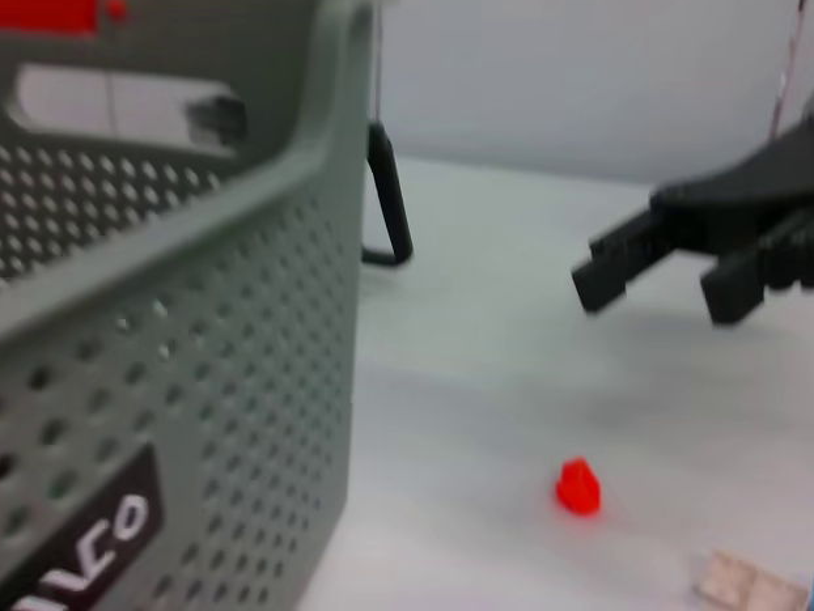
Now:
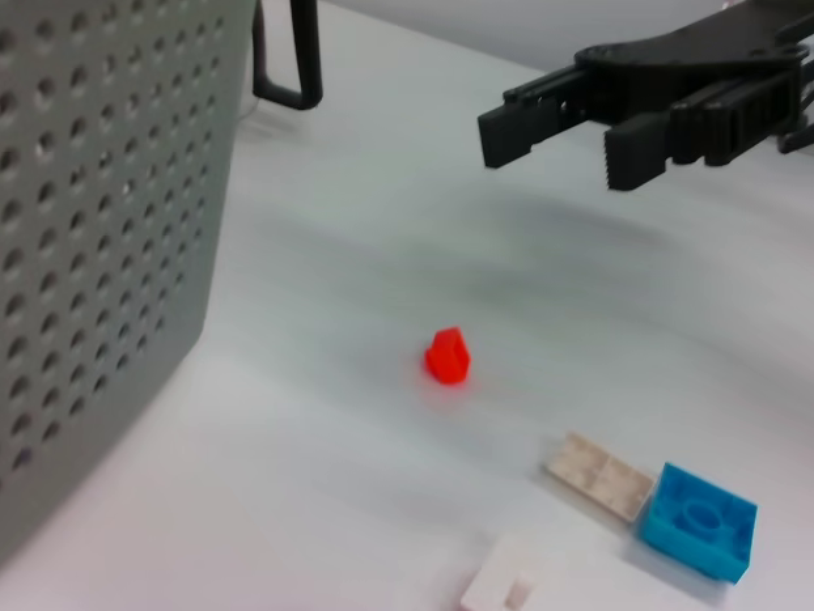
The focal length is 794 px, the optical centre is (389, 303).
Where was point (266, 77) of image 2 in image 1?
[363, 246]
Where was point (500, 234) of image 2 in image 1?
[603, 353]
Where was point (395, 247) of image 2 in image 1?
[505, 383]
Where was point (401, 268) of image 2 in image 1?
[514, 404]
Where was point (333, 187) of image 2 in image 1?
[436, 334]
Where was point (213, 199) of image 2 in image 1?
[345, 384]
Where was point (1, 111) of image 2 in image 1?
[197, 376]
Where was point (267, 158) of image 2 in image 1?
[372, 317]
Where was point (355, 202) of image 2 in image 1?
[459, 344]
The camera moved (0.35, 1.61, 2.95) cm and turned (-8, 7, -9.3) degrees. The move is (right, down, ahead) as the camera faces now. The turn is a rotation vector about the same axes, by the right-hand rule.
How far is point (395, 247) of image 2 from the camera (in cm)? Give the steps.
Same point in image 1: (505, 383)
Lens distortion: small
Without the rotation = (505, 383) rotated by (8, -7, 9.3) degrees = (402, 282)
Shift in y = 282 - 247 = 35 px
Pixels from centre = 282 - 303 = -21 px
Depth = (focal length * move down - pixels from centre * move ahead) / shift = (794 * 1.61 - (-21) * 2.95) / 35 = (1278.34 - (-61.95)) / 35 = 1340.29 / 35 = 38.3 cm
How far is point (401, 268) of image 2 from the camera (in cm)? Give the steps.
Same point in image 1: (514, 404)
Lens distortion: small
Without the rotation = (514, 404) rotated by (8, -7, 9.3) degrees = (407, 303)
Shift in y = 303 - 268 = 35 px
Pixels from centre = 303 - 303 = 0 px
Depth = (focal length * move down - pixels from centre * move ahead) / shift = (794 * 1.61 - 0 * 2.95) / 35 = (1278.34 - 0) / 35 = 1278.34 / 35 = 36.5 cm
